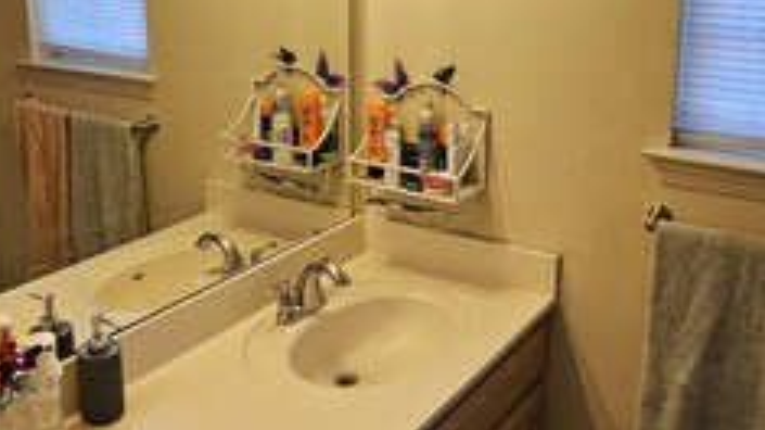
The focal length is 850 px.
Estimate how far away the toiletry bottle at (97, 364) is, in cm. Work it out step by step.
Opposite edges: (97, 314), (102, 428)
Physical span ≈ 18.6 cm
Span in pixels = √((102 - 97)² + (428 - 314)²) = 114 px
Depth = focal length · physical span / span in pixels = 850 · 18.6 / 114 = 138.7 cm
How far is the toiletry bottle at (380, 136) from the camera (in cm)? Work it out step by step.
Opposite edges: (379, 94), (377, 179)
Physical span ≈ 20.4 cm
Span in pixels = √((379 - 377)² + (179 - 94)²) = 85 px
Depth = focal length · physical span / span in pixels = 850 · 20.4 / 85 = 204.0 cm
